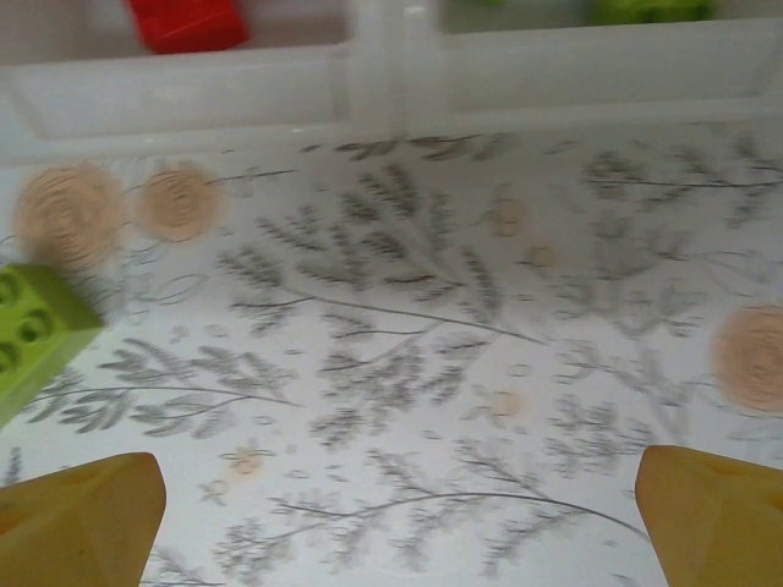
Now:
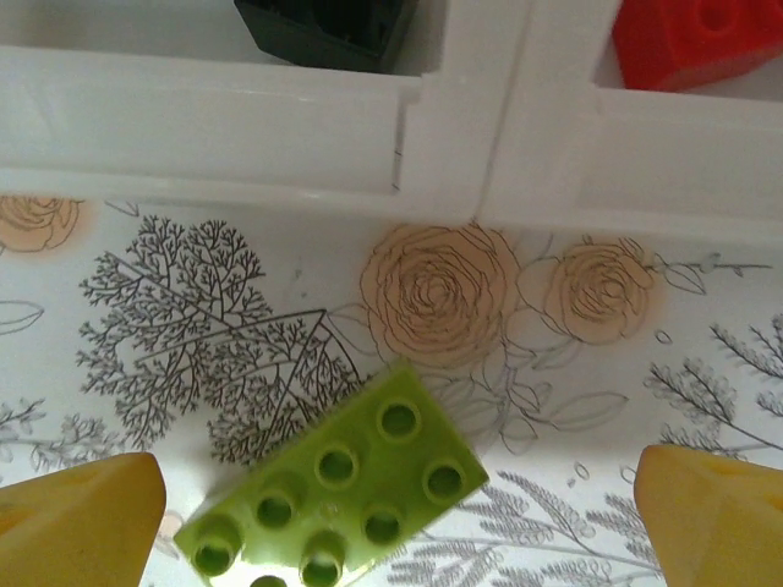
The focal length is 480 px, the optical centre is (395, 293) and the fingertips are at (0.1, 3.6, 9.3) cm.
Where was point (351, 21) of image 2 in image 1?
out of view
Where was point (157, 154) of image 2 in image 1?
out of view
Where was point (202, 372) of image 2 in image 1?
out of view
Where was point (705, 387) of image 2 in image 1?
[258, 262]
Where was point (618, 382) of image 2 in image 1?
[198, 266]
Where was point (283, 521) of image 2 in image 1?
out of view
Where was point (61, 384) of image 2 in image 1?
out of view
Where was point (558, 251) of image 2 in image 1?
[144, 180]
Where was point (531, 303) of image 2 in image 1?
[132, 219]
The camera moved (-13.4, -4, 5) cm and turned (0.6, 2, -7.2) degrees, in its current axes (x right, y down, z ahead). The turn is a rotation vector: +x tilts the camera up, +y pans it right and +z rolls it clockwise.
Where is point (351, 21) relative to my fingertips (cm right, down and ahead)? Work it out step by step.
In image 1: out of view, so can't triangulate
Estimated depth ~ 9.6 cm
Right of the camera = (x - centre x) * depth / focal length = (351 - 395) * 9.6 / 480 = -0.9 cm
Down from the camera = (y - centre y) * depth / focal length = (21 - 293) * 9.6 / 480 = -5.4 cm
Offset = (right, down, depth) - fingertips = (-0.9, -5.4, 9.6) - (0.1, 3.6, 9.3) = (-1.0, -9.0, 0.3) cm
Between the fingers? no
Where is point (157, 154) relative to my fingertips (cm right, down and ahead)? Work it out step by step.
In image 1: out of view, so can't triangulate
Estimated depth ~ 8.5 cm
Right of the camera = (x - centre x) * depth / focal length = (157 - 395) * 8.5 / 480 = -4.2 cm
Down from the camera = (y - centre y) * depth / focal length = (154 - 293) * 8.5 / 480 = -2.5 cm
Offset = (right, down, depth) - fingertips = (-4.2, -2.5, 8.5) - (0.1, 3.6, 9.3) = (-4.3, -6.1, -0.8) cm
Between the fingers? no
